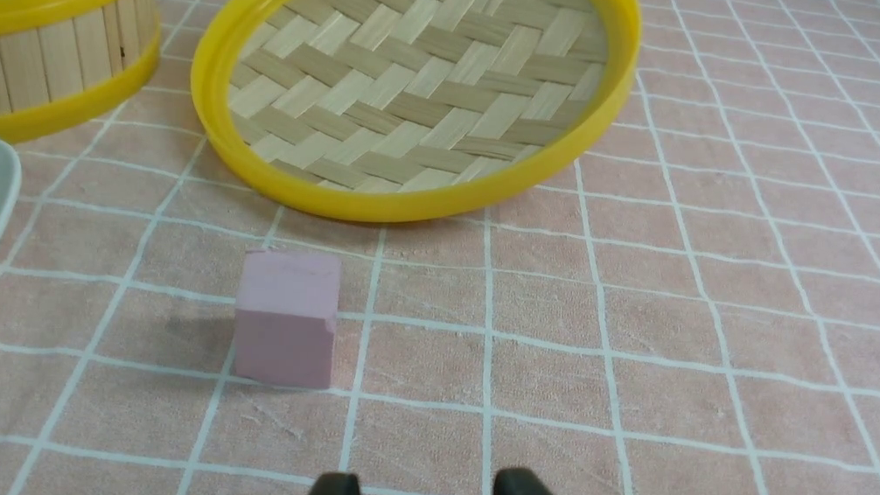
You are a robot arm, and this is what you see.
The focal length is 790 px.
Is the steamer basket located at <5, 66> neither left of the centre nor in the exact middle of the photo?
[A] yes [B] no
B
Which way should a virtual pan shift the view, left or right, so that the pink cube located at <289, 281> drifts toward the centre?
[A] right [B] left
B
